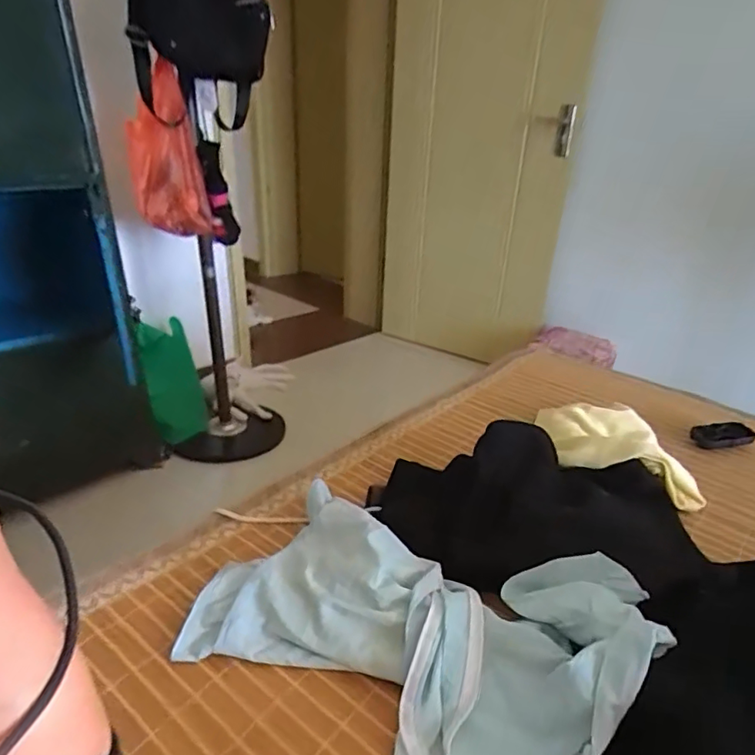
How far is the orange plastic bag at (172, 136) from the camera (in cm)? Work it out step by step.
Edges: (157, 56), (208, 235)
True span ≈ 43.0 cm
Span in pixels = √((208 - 157)² + (235 - 56)²) = 186 px
Focal length ≈ 550 px
Distance = focal length × true span / span in pixels = 550 × 43.0 / 186 = 127.2 cm
